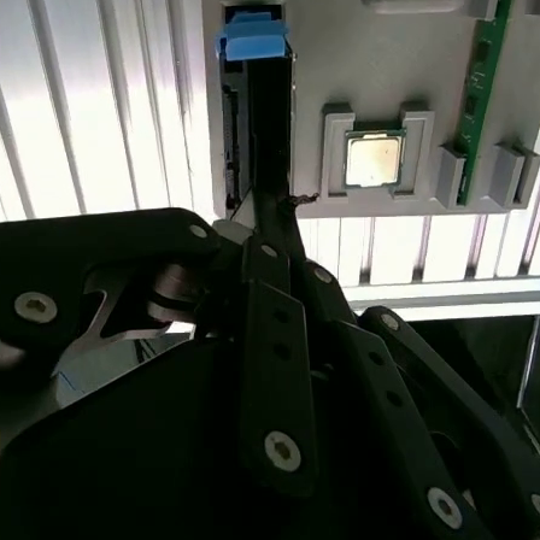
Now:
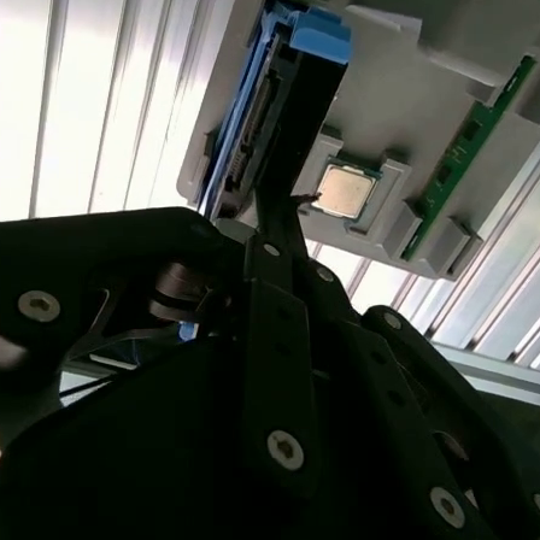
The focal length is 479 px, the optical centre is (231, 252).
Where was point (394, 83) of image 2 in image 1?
[385, 37]
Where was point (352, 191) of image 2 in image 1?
[382, 156]
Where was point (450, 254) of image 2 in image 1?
[509, 183]
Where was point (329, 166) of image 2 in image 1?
[350, 141]
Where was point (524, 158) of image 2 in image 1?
out of view
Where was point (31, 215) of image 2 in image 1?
hidden
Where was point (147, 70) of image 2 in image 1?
[150, 113]
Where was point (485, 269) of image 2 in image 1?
out of view
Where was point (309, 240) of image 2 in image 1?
[359, 217]
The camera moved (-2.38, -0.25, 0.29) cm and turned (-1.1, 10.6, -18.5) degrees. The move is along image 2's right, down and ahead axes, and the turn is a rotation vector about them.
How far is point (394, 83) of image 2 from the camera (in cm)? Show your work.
In image 1: (385, 37)
Lens distortion: small
Corrected for the turn = (385, 37) rotated by (1.1, -10.6, 18.5) degrees = (352, 81)
Parallax in x = 352 - 394 = -42 px
Pixels from centre = 352 - 231 = 121 px
Depth = (focal length · move right - pixels from centre · move ahead) / parallax = (479 · (-2.38) - 121 · 0.29) / (-42) = (-1140.02 - 35.09) / (-42) = -1175.11 / (-42) = 28.0 cm
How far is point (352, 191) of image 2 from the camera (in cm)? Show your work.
In image 1: (382, 156)
Lens distortion: small
Corrected for the turn = (382, 156) rotated by (1.1, -10.6, 18.5) degrees = (313, 188)
Parallax in x = 313 - 352 = -39 px
Pixels from centre = 313 - 231 = 82 px
Depth = (focal length · move right - pixels from centre · move ahead) / parallax = (479 · (-2.38) - 82 · 0.29) / (-39) = (-1140.02 - 23.78) / (-39) = -1163.8 / (-39) = 29.8 cm
